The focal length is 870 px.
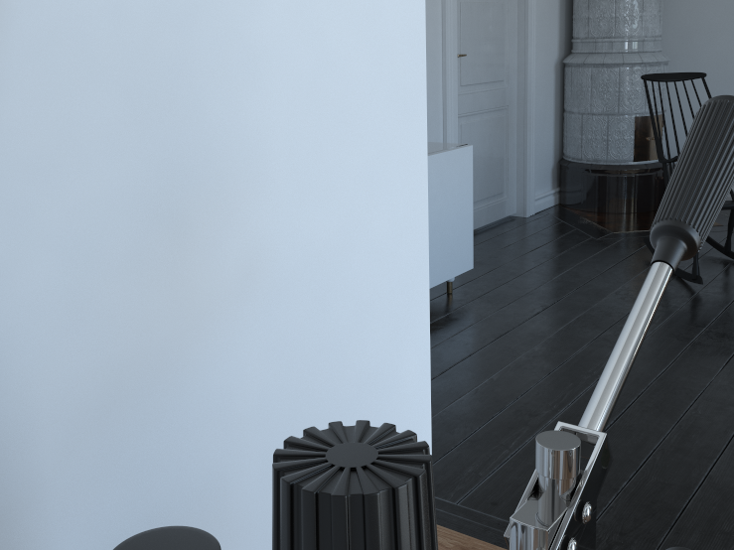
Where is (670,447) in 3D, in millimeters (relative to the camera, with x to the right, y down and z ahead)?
(935, 527, 2738)

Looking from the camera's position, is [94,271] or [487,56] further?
[487,56]

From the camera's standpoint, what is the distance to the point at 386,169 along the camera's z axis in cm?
62

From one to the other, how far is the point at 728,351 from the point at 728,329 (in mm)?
282

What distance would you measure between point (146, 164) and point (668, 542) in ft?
7.00

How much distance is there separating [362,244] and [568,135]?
5800 millimetres

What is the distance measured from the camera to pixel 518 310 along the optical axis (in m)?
4.05

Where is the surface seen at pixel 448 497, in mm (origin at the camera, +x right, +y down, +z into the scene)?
(227, 617, 2489)

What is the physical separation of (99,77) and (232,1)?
100 millimetres

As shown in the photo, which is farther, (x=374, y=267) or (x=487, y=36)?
(x=487, y=36)

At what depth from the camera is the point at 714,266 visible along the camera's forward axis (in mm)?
4662

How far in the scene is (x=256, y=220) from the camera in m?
0.52

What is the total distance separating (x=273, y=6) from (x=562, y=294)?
3.90 meters

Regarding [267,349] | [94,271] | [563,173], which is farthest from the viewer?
[563,173]

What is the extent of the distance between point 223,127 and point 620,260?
181 inches

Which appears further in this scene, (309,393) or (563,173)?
(563,173)

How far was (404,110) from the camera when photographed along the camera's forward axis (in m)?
0.63

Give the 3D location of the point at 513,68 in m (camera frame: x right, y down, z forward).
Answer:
(0.97, -1.36, 5.70)

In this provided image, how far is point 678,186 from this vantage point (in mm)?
336

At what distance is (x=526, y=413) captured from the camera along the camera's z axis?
9.82 feet

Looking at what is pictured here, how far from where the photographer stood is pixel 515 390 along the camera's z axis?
10.4 feet

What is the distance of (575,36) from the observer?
600 cm

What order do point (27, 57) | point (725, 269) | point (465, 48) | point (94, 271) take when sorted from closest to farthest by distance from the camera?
point (27, 57), point (94, 271), point (725, 269), point (465, 48)
